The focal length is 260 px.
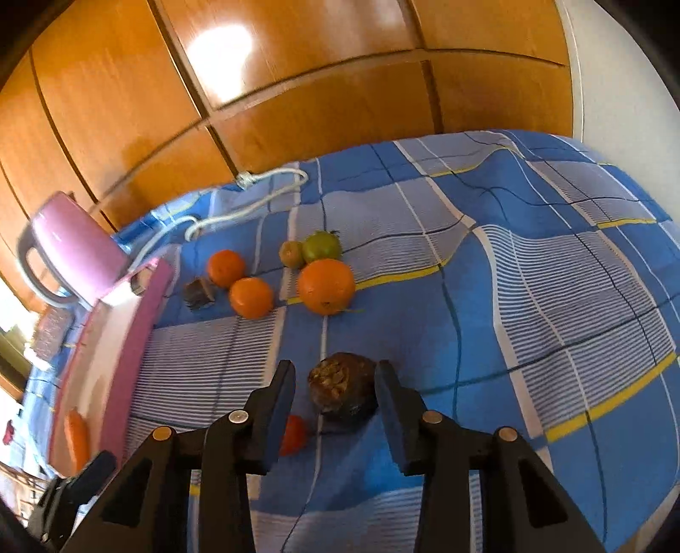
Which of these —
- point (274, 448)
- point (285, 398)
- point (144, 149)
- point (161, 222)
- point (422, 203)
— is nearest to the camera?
point (274, 448)

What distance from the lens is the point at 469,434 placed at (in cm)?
6.9

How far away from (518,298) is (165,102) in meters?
0.582

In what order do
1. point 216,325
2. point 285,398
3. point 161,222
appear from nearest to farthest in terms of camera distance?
point 285,398 < point 216,325 < point 161,222

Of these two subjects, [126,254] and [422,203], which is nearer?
[422,203]

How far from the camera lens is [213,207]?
1.325 feet

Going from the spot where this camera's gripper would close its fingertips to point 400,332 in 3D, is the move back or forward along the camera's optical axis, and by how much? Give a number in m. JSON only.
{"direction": "forward", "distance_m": 0.035}

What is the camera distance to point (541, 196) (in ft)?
0.681

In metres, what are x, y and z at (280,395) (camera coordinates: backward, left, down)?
(-0.094, 0.021, 0.038)

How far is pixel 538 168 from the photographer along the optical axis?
9.50 inches

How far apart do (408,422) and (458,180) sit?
287mm

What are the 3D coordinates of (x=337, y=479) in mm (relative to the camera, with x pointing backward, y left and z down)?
(-111, -2, 95)

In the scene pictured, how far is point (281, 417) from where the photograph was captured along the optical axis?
0.089 meters

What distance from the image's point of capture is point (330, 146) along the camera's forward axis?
41.1 centimetres

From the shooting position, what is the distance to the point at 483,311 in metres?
0.136

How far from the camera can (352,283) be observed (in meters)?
0.178

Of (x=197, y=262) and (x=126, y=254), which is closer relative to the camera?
(x=197, y=262)

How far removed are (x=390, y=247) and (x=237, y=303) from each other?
13.7 cm

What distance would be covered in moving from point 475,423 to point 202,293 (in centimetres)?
24.3

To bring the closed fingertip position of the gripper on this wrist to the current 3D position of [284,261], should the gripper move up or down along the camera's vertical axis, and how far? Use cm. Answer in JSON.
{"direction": "up", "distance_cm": 6.8}

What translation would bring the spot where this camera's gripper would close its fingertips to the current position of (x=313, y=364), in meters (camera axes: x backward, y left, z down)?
(-0.038, 0.015, 0.008)

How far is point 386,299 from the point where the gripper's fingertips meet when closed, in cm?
7.6

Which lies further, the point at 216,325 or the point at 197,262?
the point at 197,262

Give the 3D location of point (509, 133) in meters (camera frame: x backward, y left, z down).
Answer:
(-0.310, -0.304, -0.282)

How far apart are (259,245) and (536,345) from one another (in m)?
0.274

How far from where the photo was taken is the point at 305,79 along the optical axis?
12.50 inches

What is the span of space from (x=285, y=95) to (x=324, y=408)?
45.2 cm
